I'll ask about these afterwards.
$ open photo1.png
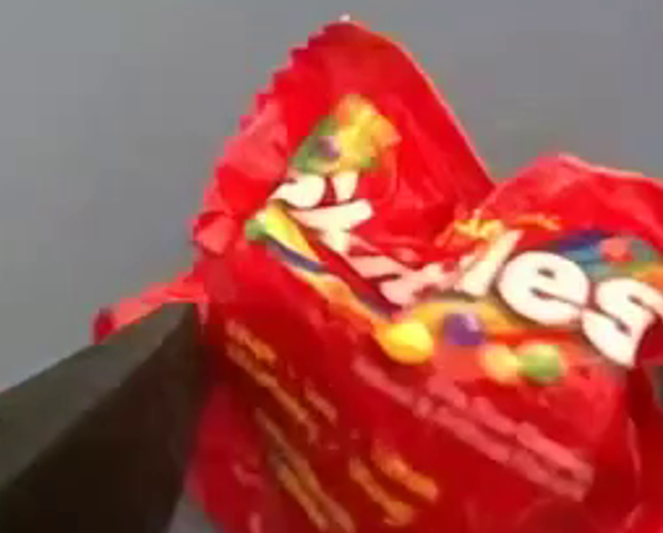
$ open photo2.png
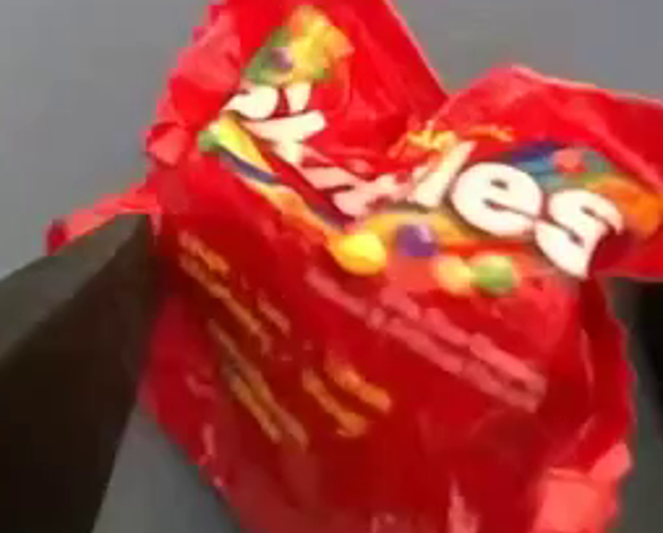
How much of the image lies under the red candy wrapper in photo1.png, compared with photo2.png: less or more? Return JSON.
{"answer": "less"}
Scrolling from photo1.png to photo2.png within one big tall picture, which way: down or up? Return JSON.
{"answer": "down"}
